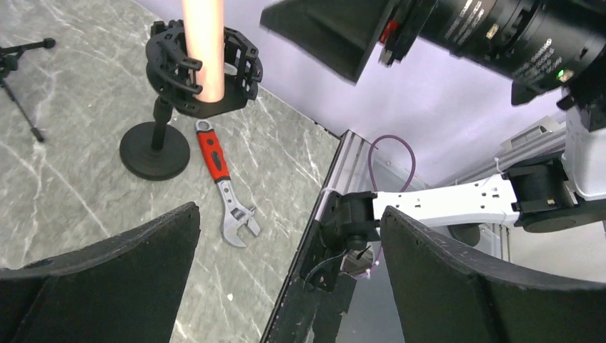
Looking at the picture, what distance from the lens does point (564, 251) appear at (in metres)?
0.786

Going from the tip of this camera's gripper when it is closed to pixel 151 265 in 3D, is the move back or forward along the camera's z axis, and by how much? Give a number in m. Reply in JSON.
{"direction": "back", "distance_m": 0.050}

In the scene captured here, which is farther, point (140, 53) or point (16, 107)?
point (140, 53)

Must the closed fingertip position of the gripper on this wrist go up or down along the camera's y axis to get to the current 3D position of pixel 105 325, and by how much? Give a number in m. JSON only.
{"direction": "down", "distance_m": 0.021}

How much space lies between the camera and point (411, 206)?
464mm

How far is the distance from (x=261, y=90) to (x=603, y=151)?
58.7cm

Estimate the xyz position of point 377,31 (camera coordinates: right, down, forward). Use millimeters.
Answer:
(44, -82, 178)

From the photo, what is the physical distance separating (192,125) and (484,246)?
779mm

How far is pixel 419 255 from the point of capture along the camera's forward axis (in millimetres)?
101

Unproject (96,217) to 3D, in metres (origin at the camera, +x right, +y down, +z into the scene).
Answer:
(-0.302, 0.064, 0.447)

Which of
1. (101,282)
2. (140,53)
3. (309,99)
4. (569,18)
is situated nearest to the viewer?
(101,282)

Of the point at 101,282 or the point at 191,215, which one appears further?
the point at 191,215

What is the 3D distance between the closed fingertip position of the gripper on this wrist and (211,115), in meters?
0.178

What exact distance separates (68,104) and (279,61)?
1.337 ft

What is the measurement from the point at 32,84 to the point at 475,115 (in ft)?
2.613

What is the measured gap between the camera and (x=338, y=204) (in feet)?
1.695

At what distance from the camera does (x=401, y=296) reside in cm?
11.7

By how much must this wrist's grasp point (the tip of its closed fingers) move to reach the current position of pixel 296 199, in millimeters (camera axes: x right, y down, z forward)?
(-4, 35, 469)

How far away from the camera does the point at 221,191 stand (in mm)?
541

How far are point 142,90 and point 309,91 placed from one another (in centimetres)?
35.2

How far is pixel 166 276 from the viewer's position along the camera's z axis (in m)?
0.111

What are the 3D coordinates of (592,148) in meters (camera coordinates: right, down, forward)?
(0.279, -0.024, 0.293)

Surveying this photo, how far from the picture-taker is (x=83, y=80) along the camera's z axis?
527 millimetres

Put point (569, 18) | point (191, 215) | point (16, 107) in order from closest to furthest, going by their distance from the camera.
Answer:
point (191, 215)
point (569, 18)
point (16, 107)

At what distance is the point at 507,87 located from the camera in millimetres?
561

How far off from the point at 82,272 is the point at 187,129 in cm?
54.4

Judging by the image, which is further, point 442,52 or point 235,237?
point 442,52
